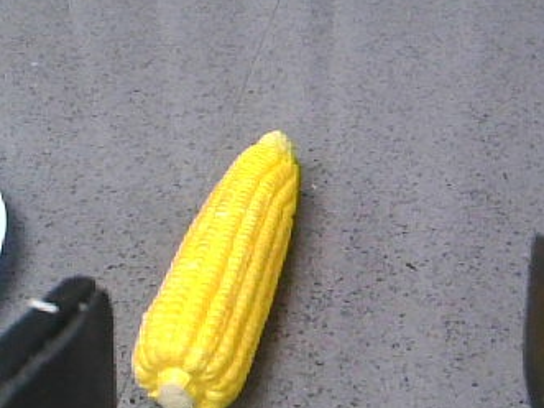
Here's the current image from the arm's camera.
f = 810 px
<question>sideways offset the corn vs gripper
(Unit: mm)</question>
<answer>Close to 47 mm left.</answer>
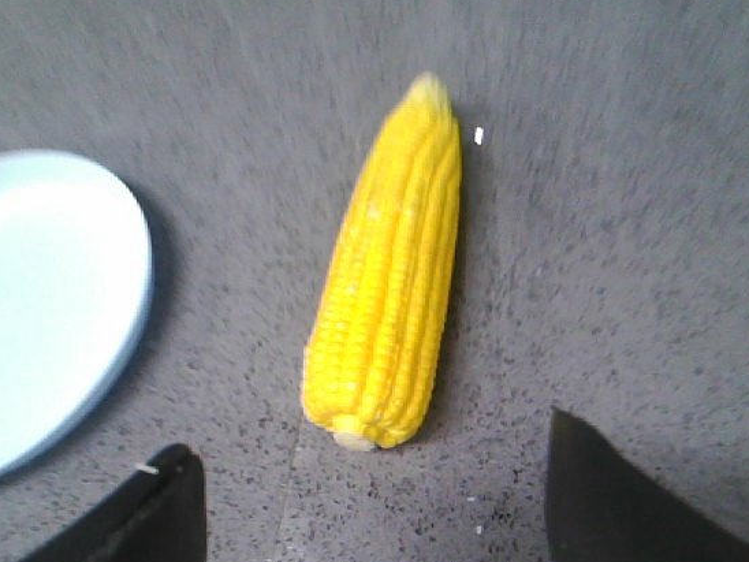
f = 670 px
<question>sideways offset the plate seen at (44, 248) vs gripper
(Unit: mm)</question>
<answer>Close to 173 mm left.</answer>
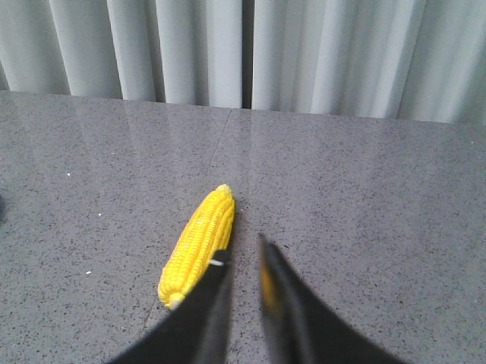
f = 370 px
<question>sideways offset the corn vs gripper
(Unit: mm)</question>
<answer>Close to 40 mm left.</answer>
